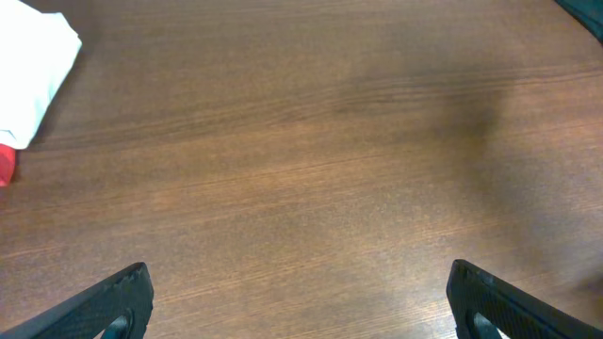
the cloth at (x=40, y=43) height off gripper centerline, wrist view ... 0.05 meters up
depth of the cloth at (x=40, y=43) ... 0.33 meters
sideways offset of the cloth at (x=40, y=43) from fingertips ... 0.28 meters to the left
